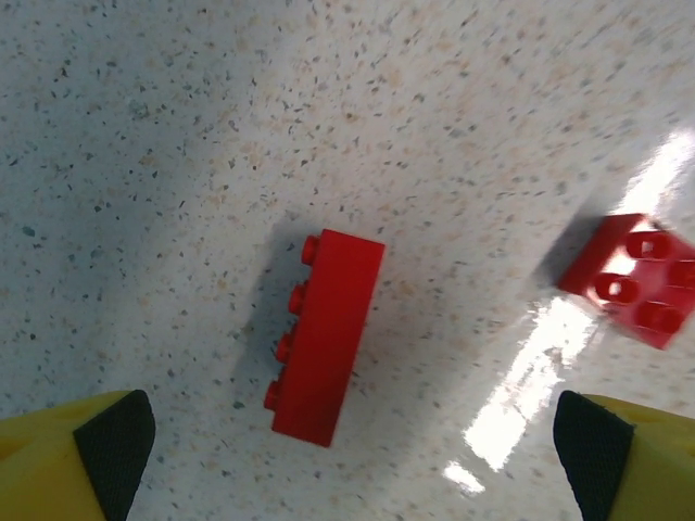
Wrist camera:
Sweeping across the picture rightward, which of the long red brick at [326, 337] or the small square red brick at [635, 291] gets touched first? Answer: the long red brick
Turning the image 90 degrees clockwise, in which half would the small square red brick at [635, 291] land, top or bottom? Answer: bottom
